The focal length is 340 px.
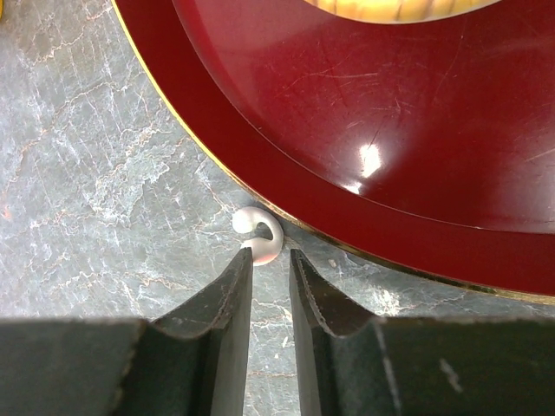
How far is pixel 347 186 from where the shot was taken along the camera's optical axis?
0.429 feet

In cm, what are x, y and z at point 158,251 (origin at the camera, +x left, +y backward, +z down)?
(7.6, -21.8, 2.8)

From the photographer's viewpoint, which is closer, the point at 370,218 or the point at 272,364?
the point at 370,218

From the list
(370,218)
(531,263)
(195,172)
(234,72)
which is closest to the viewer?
(531,263)

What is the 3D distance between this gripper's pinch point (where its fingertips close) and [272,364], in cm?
7.8

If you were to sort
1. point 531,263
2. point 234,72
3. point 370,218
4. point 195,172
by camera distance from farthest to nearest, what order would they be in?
point 195,172
point 234,72
point 370,218
point 531,263

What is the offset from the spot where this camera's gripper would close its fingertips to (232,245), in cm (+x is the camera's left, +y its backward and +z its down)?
(2.1, -3.1, -0.1)

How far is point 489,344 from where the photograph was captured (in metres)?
0.033

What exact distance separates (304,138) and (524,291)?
8.7cm

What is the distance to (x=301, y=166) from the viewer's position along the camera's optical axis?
0.138m

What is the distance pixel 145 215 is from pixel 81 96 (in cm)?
8.7

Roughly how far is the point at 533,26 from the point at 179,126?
0.482 ft

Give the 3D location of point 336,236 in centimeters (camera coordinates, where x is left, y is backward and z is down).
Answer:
(-2.0, -11.4, 0.9)

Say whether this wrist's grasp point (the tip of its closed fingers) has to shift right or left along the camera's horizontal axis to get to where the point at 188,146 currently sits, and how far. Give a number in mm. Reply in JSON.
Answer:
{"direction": "left", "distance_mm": 44}

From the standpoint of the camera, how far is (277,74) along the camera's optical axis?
133mm

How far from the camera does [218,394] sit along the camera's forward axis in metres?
0.063

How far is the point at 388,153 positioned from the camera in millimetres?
119

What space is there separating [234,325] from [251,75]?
0.102m

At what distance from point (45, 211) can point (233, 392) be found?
0.289 m

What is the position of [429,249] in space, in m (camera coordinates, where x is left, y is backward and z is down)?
(-0.048, -0.106, 0.013)

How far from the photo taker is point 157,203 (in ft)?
0.668

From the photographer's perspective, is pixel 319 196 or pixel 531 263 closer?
pixel 531 263

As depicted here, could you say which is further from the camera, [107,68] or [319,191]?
[107,68]

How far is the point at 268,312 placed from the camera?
0.180 m

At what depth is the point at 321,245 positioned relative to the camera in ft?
0.494

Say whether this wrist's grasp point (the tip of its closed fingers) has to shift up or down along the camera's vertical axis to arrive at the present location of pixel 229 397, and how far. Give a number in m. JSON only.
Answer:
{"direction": "down", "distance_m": 0.019}

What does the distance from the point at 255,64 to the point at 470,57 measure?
77 millimetres
